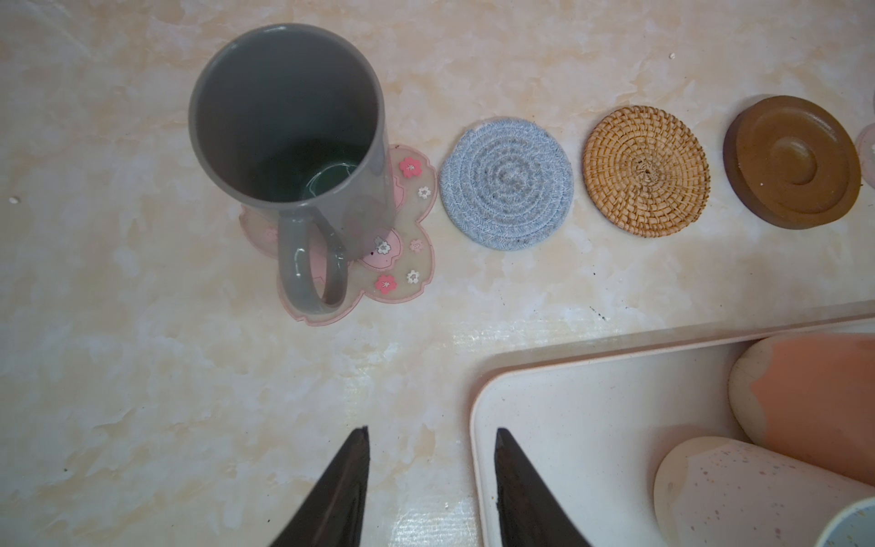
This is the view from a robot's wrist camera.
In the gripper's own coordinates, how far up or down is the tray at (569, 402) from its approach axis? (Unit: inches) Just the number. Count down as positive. 3.7
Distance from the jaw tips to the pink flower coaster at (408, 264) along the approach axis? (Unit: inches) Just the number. 6.0
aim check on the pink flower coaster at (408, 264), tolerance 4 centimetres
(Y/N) Y.
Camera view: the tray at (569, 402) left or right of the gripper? right
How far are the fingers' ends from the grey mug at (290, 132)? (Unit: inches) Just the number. 7.0
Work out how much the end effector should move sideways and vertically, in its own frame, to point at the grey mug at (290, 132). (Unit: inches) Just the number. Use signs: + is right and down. (-3.4, -2.9)
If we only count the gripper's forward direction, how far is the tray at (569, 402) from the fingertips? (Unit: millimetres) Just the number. 96
